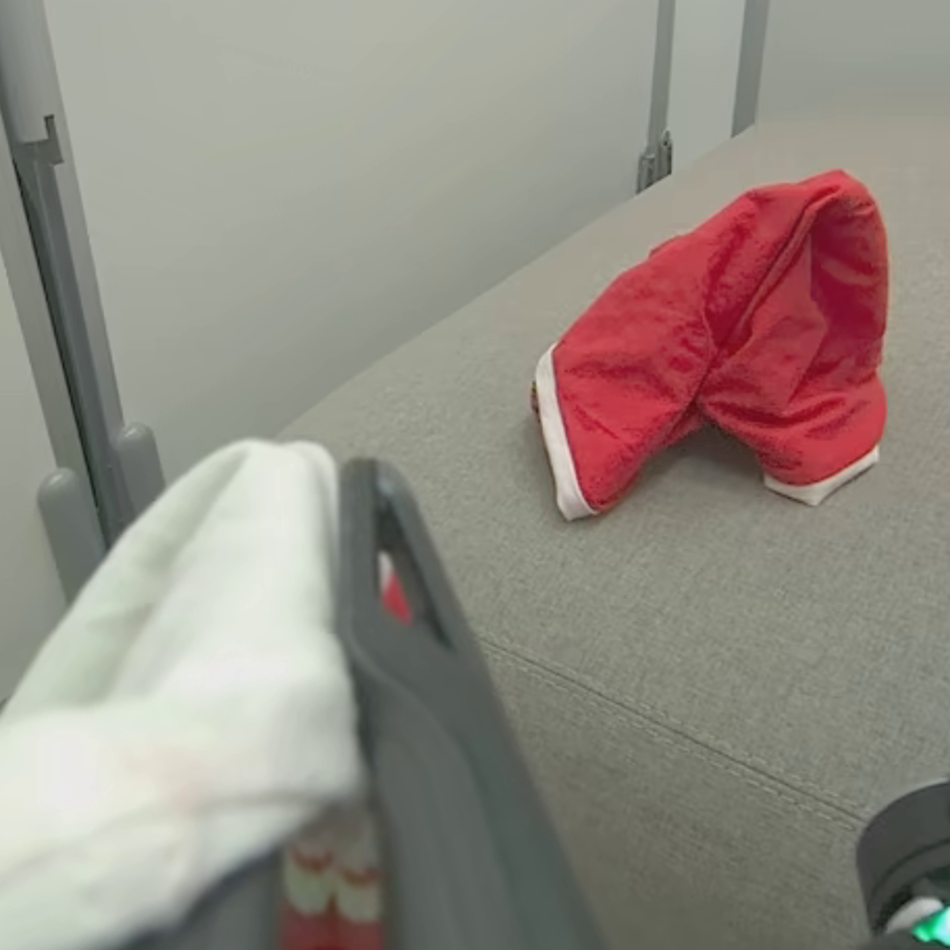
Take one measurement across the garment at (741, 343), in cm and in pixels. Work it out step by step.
Real size ≈ 16.4 cm
Endpoints: (541, 356), (883, 334)
Size in the image = √((883 − 541)² + (356 − 334)²) = 343 px
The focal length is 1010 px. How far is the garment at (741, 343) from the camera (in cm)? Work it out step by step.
Depth = focal length × real size / size in the image = 1010 × 16.4 / 343 = 48.3 cm
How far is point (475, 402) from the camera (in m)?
0.595
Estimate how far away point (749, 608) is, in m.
0.429
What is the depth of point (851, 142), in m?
0.969
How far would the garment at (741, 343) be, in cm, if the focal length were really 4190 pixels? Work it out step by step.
Depth = focal length × real size / size in the image = 4190 × 16.4 / 343 = 200.3 cm
